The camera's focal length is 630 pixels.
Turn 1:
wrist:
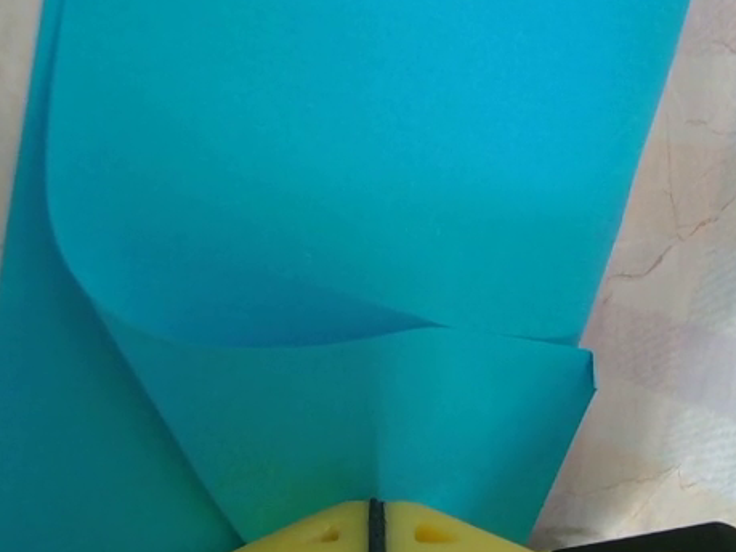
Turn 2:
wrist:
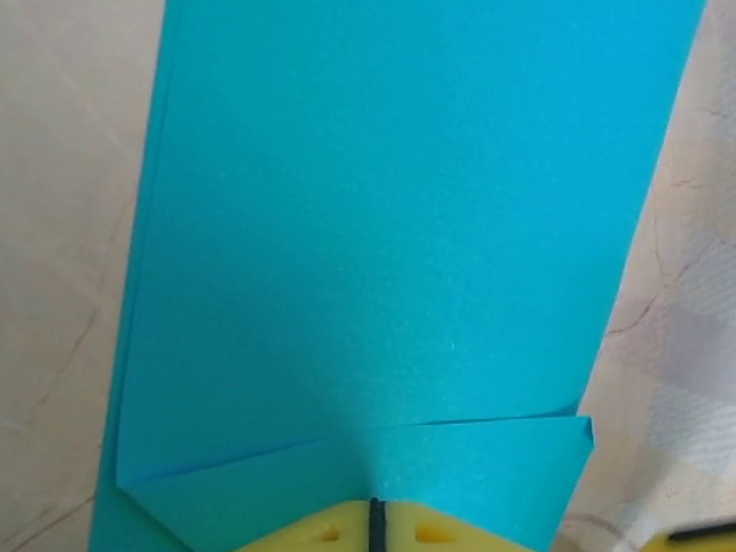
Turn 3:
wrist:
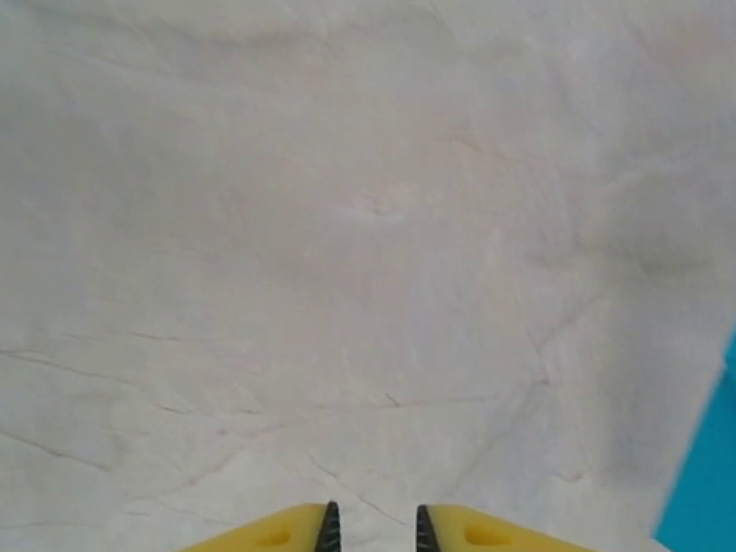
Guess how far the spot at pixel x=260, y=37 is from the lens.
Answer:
I'd say 24.4 cm.
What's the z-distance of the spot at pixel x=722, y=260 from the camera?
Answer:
Roughly 44.8 cm from the viewpoint.
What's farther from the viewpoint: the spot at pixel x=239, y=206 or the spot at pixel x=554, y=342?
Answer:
The spot at pixel x=554, y=342 is further away.
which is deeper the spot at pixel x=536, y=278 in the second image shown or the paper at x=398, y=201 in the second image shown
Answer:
The spot at pixel x=536, y=278 in the second image shown, I'd say.
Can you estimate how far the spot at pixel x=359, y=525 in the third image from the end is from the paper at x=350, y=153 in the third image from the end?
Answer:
roughly 4.6 cm
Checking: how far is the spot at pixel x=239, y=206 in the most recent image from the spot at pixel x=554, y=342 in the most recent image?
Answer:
That's roughly 18.1 cm.
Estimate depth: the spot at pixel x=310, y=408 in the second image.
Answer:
7.8 cm.
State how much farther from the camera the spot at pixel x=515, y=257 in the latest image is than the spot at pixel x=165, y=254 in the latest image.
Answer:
Something like 10.3 cm.
